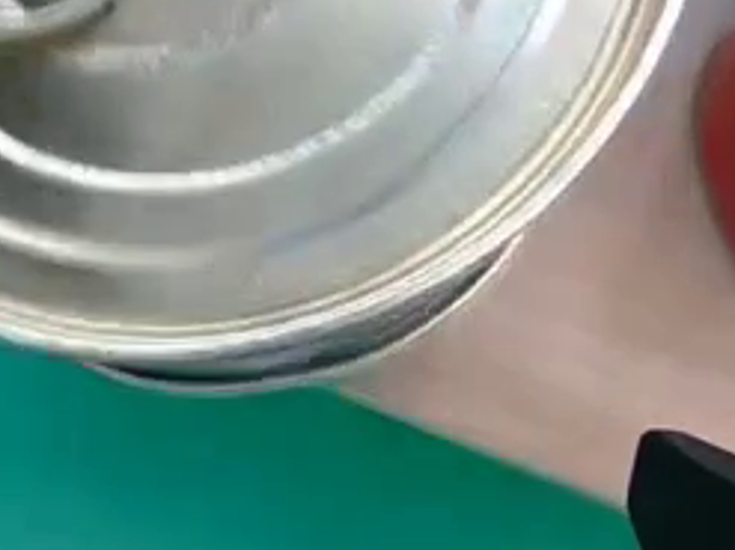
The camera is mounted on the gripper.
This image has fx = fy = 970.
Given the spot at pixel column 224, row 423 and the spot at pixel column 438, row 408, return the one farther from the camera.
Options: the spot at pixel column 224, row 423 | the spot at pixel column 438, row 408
the spot at pixel column 224, row 423
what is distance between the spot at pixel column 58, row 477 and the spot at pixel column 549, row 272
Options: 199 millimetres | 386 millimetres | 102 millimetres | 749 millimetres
199 millimetres
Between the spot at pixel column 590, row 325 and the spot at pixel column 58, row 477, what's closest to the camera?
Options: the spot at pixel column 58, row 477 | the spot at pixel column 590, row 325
the spot at pixel column 590, row 325
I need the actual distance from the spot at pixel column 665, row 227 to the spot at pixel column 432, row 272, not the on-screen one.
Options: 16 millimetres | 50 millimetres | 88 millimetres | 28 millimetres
88 millimetres
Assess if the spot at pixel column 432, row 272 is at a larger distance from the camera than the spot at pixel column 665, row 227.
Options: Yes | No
No
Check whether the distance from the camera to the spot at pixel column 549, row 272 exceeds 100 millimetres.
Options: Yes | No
Yes
